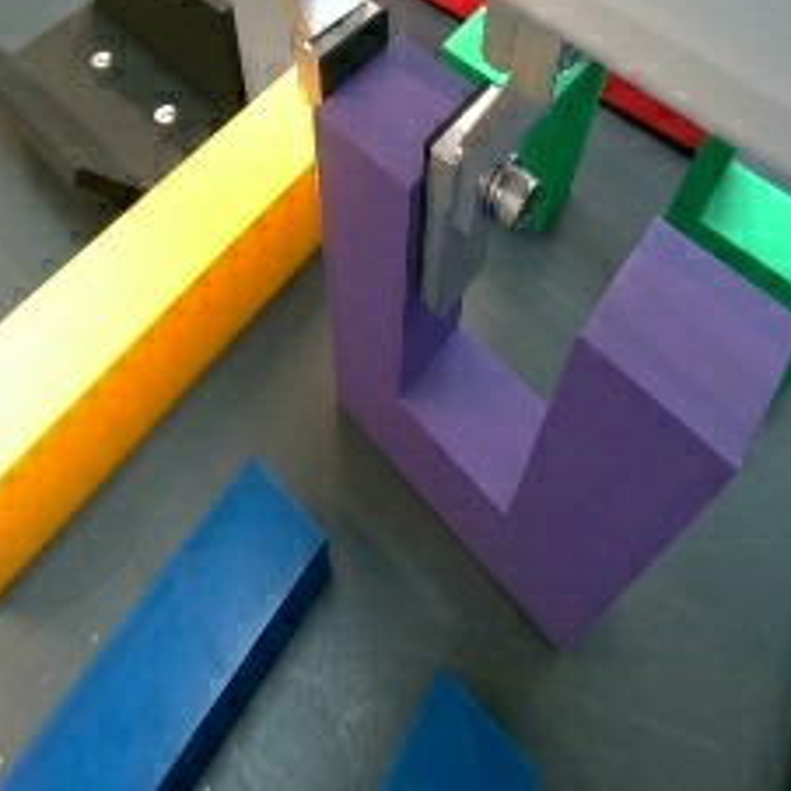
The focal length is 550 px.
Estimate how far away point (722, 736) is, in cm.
16.0
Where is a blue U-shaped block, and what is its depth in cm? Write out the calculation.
Pixel: (162, 698)
Opposite edges: (127, 623), (240, 711)
Span in the image = sqrt((240 - 127)**2 + (711 - 623)**2) = 143 px
Real span ~ 3.7 cm
Depth = focal length * real span / span in the image = 550 * 3.7 / 143 = 14.2 cm
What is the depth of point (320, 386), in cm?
20.8
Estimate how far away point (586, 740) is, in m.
0.16
